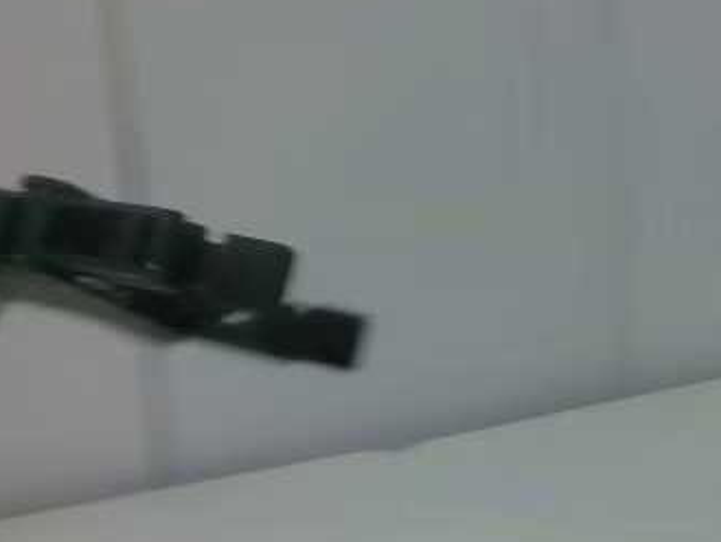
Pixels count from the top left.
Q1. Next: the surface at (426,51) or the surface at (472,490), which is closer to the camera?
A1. surface at (472,490)

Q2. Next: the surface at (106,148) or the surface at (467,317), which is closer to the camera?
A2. surface at (106,148)

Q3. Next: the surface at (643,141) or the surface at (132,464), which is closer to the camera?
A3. surface at (132,464)

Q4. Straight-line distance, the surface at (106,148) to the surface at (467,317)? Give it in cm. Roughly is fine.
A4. 29

